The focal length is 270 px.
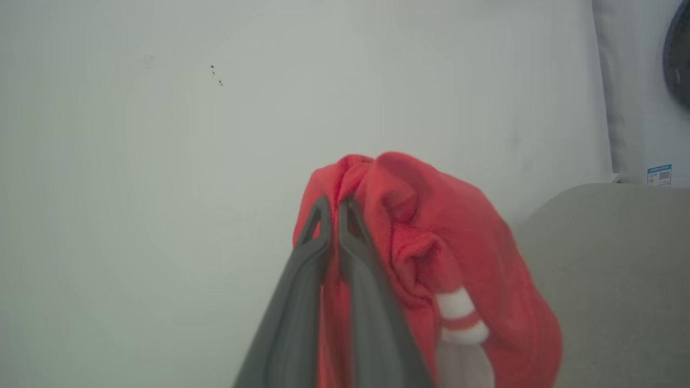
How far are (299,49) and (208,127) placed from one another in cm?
20.3

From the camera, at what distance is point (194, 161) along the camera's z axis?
0.41 metres

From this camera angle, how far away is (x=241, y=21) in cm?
41.6

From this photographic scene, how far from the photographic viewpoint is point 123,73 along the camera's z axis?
0.37 m

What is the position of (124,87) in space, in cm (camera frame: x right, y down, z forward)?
(-31.8, -14.4, 37.1)

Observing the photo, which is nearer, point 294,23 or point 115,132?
point 115,132

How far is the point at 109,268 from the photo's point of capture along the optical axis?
39.3 centimetres

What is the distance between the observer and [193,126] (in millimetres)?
405

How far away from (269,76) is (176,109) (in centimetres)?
15.4

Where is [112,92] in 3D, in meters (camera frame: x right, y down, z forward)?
(-0.333, -0.136, 0.367)

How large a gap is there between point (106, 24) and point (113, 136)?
0.532 feet

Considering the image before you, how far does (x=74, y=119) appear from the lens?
35.6 cm

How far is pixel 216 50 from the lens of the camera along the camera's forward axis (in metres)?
0.41

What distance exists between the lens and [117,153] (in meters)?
0.38

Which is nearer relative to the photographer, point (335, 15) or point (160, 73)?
point (160, 73)

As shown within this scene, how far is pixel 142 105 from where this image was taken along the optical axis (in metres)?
0.38

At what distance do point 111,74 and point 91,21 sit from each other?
0.266 feet

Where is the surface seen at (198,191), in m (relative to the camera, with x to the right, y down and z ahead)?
(-0.231, 0.007, 0.417)

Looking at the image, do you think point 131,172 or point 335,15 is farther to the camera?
point 335,15

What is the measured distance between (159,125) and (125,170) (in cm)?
8.2

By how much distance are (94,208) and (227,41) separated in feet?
1.05
